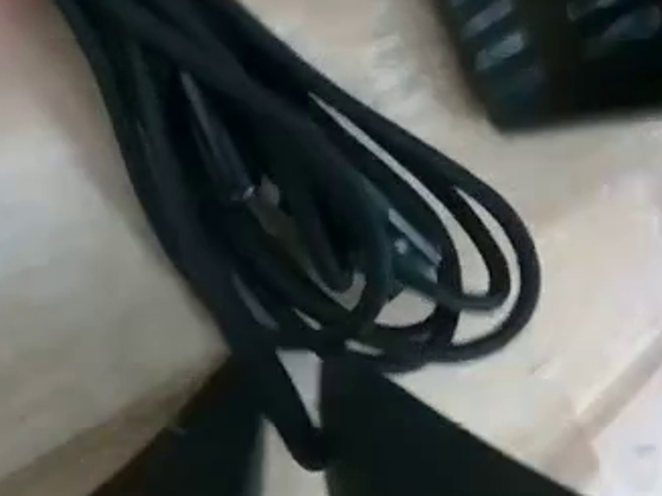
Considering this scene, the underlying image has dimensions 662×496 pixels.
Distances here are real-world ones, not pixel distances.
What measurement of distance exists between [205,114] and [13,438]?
5.5cm

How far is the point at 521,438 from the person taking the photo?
0.14 meters

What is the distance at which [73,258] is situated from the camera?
0.09 meters

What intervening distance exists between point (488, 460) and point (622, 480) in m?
0.10

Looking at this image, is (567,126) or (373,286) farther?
(567,126)

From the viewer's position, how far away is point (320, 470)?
105mm

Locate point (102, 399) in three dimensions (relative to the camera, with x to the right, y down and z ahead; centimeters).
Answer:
(-3.4, 2.2, 9.3)

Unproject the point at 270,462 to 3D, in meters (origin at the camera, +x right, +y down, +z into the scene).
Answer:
(-0.010, 0.036, 0.108)

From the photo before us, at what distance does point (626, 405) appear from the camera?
0.16 m

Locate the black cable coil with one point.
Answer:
(292, 414)

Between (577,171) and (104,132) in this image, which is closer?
(104,132)

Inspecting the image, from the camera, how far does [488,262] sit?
0.435ft

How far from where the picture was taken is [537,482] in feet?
0.22

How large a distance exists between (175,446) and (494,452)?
1.35 inches

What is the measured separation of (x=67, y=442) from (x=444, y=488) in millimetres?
55

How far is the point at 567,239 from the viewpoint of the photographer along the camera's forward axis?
0.16 m

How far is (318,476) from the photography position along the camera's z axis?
11.2cm

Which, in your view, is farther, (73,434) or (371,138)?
(371,138)
